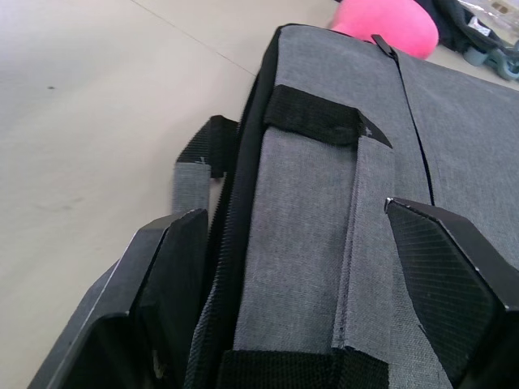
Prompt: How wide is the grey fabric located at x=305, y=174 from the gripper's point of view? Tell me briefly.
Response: Looks like 1.4 inches.

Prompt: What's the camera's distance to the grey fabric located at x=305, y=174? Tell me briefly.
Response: Around 5.2 inches.

